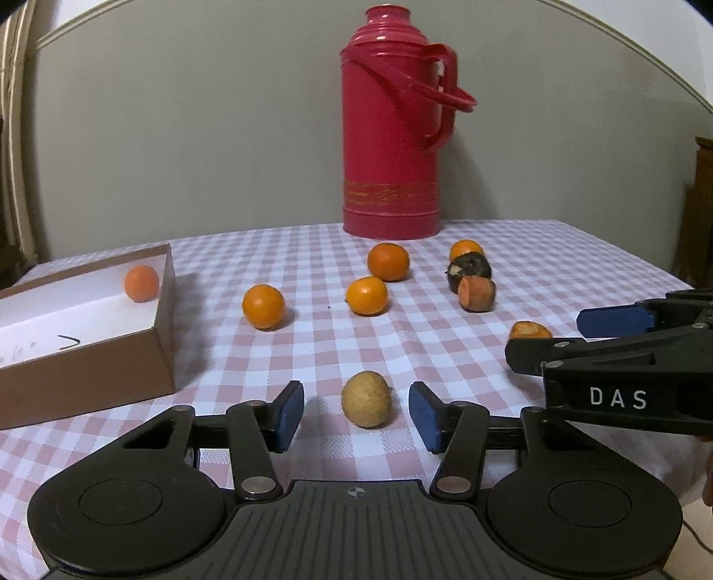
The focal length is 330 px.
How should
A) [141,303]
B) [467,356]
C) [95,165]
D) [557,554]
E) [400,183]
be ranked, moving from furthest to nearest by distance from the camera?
[95,165]
[400,183]
[141,303]
[467,356]
[557,554]

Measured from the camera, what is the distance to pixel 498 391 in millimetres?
180

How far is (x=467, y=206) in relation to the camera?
60.8 centimetres

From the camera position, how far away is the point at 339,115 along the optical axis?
0.51 m

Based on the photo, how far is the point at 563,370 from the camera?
10.2 cm

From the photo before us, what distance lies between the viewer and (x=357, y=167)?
1.453 feet

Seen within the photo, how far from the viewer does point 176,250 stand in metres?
0.46

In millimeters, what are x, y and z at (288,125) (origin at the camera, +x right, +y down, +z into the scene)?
(-117, -314, 510)

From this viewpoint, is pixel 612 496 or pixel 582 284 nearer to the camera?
pixel 612 496

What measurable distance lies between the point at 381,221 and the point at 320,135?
0.22 meters

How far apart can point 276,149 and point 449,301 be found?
422mm

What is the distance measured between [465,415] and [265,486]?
0.208ft

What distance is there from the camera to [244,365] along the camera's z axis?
0.683 ft

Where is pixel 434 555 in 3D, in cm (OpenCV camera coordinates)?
(1.3, 4.0, 4.2)

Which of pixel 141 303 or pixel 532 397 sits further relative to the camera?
pixel 141 303

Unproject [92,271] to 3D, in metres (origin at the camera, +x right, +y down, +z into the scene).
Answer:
(-0.296, -0.040, 0.286)

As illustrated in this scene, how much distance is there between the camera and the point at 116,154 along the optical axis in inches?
18.50

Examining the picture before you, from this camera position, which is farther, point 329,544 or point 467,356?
point 467,356

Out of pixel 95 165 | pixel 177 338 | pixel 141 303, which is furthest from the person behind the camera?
pixel 95 165

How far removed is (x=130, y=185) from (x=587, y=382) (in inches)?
27.85

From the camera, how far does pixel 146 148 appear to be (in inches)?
18.90

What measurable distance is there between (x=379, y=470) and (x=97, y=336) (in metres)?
0.27

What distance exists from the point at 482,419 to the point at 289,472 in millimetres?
90
